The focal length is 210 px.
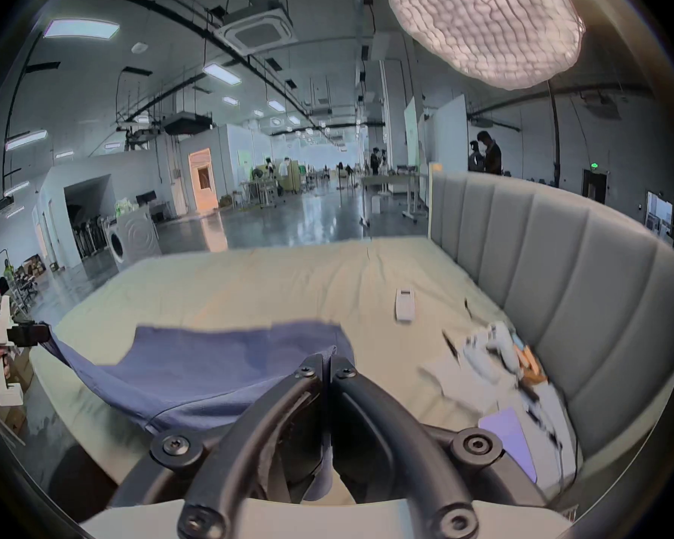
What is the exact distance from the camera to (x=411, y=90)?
4.19 m

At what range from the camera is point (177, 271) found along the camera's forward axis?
876 mm

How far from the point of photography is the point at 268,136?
6.24 m

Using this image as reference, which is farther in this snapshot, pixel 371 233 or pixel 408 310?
pixel 371 233

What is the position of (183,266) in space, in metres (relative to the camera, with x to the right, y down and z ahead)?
(-0.801, -0.015, 0.934)

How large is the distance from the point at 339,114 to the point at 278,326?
7829 millimetres

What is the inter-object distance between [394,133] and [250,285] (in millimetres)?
5750

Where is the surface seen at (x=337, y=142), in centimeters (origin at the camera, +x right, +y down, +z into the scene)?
(5.3, -413.0, 621.4)

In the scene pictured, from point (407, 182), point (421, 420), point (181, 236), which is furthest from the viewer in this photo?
point (181, 236)

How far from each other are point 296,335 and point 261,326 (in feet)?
0.41

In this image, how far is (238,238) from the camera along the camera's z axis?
3186 mm

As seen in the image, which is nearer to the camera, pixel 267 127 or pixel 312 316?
pixel 312 316

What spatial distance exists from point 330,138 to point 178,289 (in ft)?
22.78

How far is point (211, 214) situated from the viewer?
213.86 inches

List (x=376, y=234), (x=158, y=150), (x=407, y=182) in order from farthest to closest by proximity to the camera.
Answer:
(x=158, y=150), (x=407, y=182), (x=376, y=234)

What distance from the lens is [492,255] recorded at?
51.3 centimetres

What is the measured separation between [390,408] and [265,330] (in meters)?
0.49

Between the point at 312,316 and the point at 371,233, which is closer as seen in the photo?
the point at 312,316

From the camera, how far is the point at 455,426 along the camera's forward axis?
0.843 feet

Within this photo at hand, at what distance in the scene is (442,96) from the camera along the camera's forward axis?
4606 millimetres

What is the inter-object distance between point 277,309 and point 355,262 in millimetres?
370

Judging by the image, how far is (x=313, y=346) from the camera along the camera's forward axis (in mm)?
436

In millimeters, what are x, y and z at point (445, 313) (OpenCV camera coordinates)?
(288, 116, 515)
